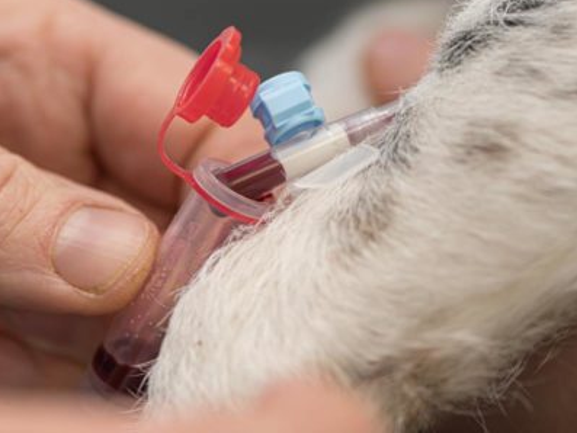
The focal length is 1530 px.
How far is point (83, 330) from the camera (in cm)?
26.9
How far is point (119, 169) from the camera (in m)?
0.289
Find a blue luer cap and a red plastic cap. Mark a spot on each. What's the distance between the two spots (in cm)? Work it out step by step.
Blue luer cap: at (285, 106), depth ≈ 20.4 cm
Red plastic cap: at (212, 99), depth ≈ 20.4 cm
Difference in the image plane ≈ 1.0 cm
Depth difference = 20.4 - 20.4 = 0.0 cm
Total distance = sqrt(difference in the image plane^2 + depth difference^2) = sqrt(1.0^2 + 0.0^2) = 1.0 cm
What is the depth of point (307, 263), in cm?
19.0
